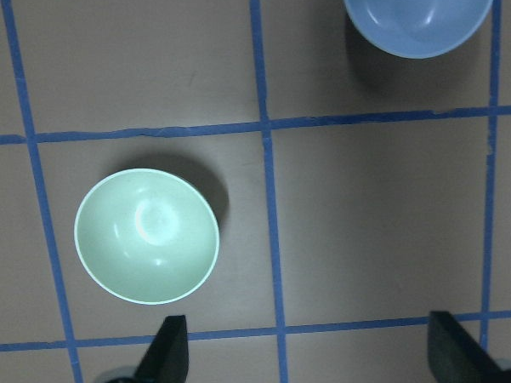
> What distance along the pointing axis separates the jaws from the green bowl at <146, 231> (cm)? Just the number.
26.3
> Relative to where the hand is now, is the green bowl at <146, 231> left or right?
left
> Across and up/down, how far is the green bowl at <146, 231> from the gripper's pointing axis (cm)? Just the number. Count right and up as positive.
-15.2, -2.8
